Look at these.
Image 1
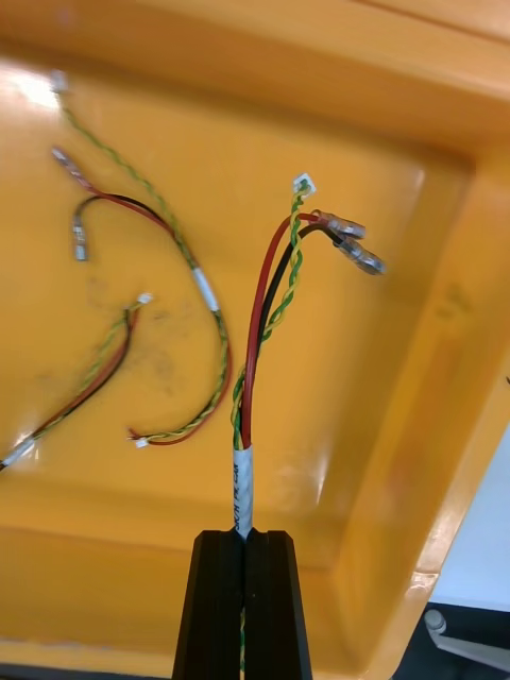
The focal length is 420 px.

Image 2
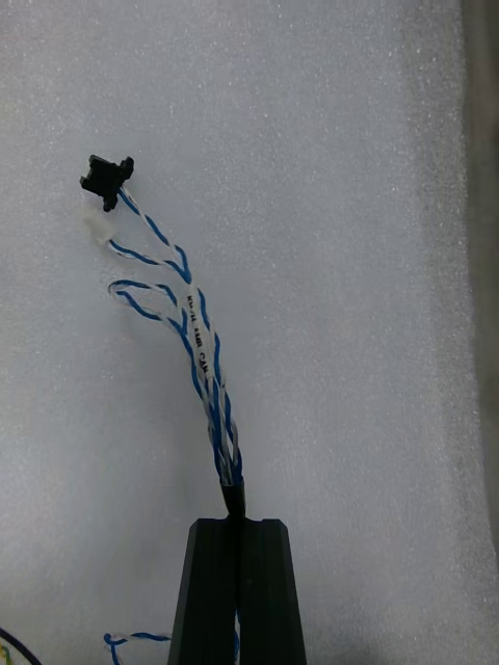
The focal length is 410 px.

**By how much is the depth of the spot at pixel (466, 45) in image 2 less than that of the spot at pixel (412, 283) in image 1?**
10.8 centimetres

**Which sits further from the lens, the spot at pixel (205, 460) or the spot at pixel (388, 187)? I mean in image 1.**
the spot at pixel (205, 460)

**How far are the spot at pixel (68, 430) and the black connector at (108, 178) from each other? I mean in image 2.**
7.7 centimetres

